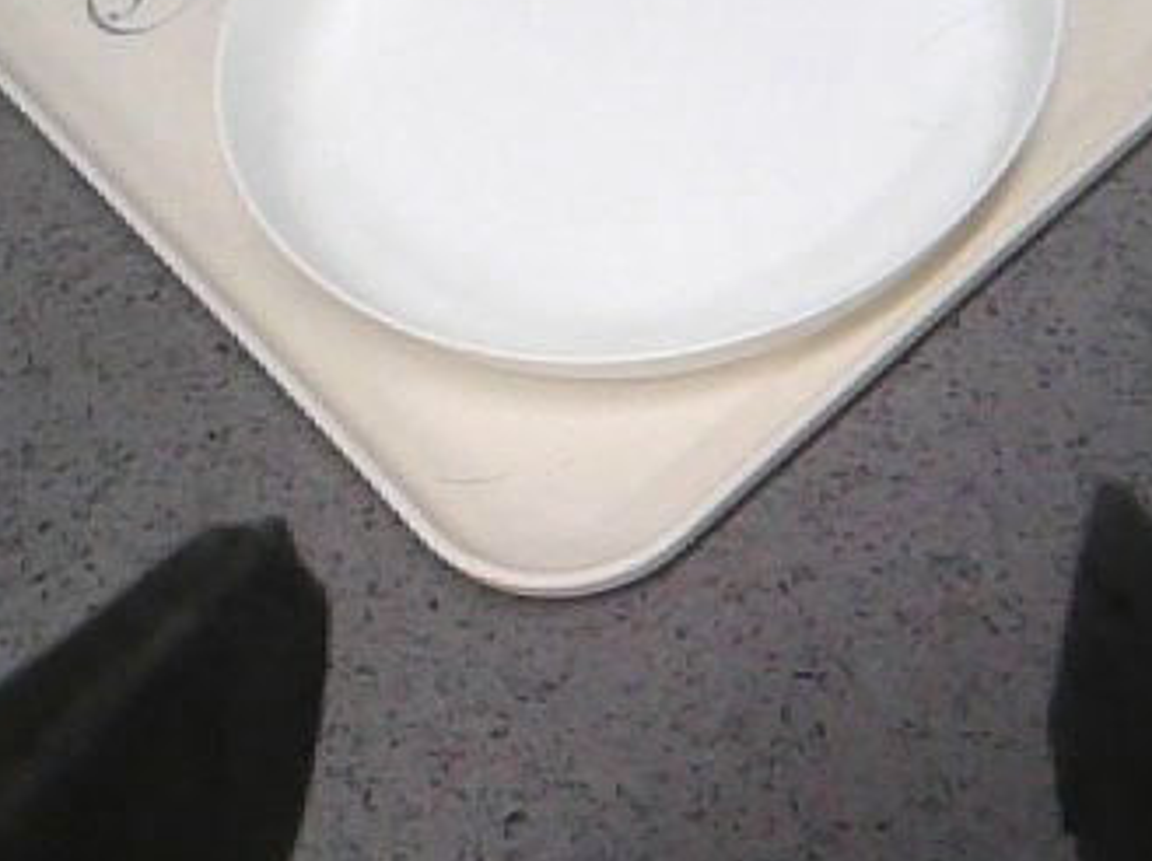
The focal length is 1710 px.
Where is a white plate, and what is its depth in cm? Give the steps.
Location: (660, 29)
Edges: (222, 52), (1055, 52)
Apparent size = 1055 - 222 = 833 px
Actual size ≈ 18.0 cm
Distance from the camera = focal length · actual size / apparent size = 1710 · 18.0 / 833 = 37.0 cm
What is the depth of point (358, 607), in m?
0.320
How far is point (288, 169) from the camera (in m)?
0.368
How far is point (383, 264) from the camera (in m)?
0.355
